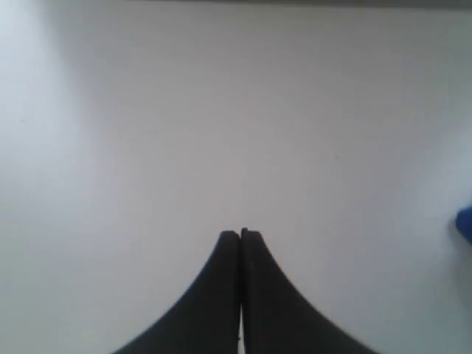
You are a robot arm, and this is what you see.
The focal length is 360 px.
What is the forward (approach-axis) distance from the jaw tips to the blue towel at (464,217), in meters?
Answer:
0.194 m
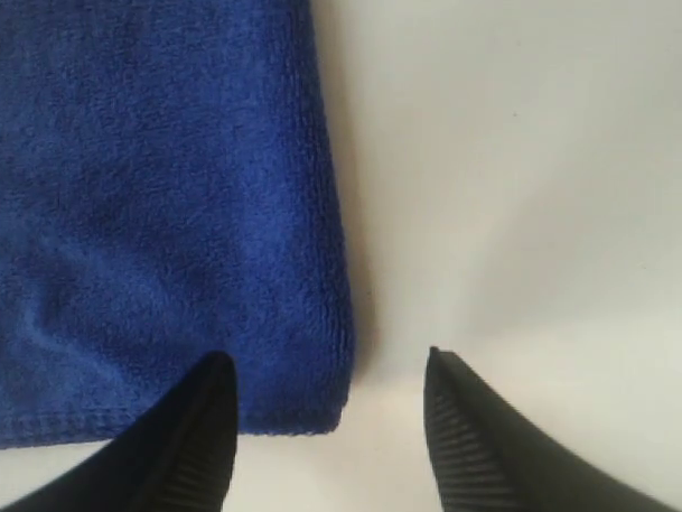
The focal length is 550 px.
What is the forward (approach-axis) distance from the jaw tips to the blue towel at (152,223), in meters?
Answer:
0.035 m
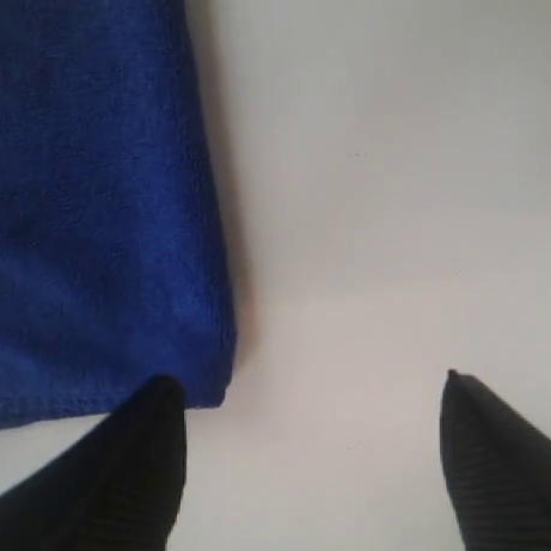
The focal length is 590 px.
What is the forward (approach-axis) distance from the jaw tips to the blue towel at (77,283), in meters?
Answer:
0.071 m
